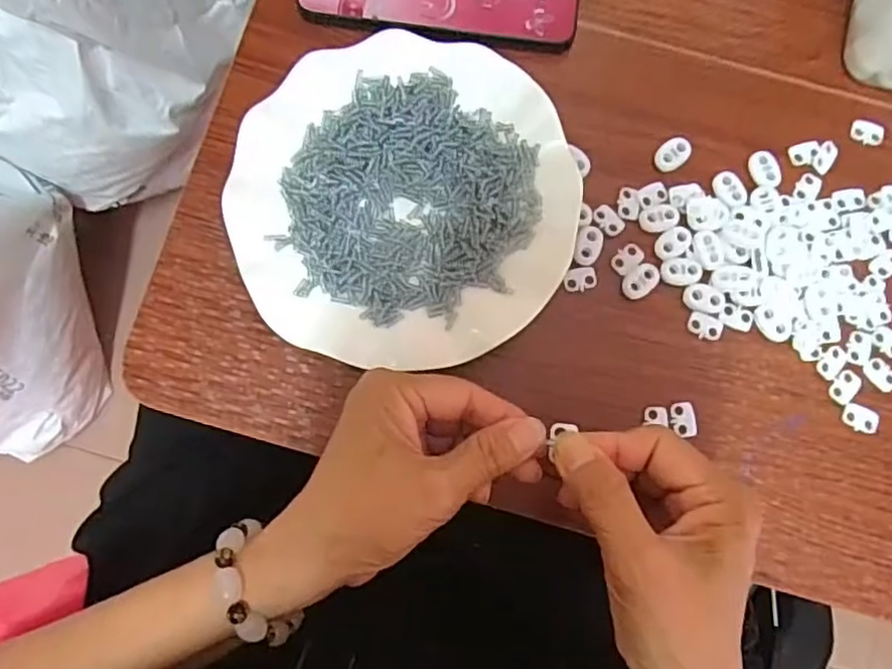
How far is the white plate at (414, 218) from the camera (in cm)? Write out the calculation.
Edges: (219, 202), (581, 199)
Real size ≈ 19.9 cm
Apparent size = sqrt((581 - 219)^2 + (202 - 199)^2) = 362 px
Focal length ≈ 640 px
Distance from the camera = focal length * real size / apparent size = 640 * 19.9 / 362 = 35.2 cm
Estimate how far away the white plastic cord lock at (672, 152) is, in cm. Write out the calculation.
Edges: (655, 166), (690, 143)
Real size ≈ 2.5 cm
Apparent size = sqrt((690 - 655)^2 + (166 - 143)^2) = 42 px
Distance from the camera = focal length * real size / apparent size = 640 * 2.5 / 42 = 38.1 cm
